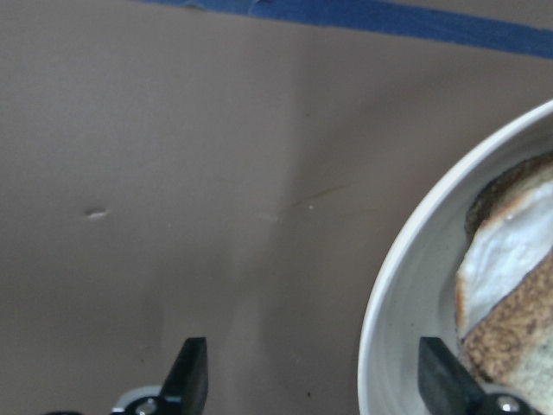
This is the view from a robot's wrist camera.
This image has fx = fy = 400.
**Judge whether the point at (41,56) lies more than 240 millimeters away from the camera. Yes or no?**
no

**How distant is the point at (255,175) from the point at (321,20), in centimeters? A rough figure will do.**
The distance is about 6 centimeters.

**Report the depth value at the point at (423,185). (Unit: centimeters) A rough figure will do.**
15 centimeters, roughly.

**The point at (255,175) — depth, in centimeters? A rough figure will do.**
Roughly 14 centimeters from the viewpoint.

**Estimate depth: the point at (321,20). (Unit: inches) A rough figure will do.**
5 inches, roughly.

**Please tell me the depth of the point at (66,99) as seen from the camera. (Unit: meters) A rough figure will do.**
Approximately 0.13 meters.

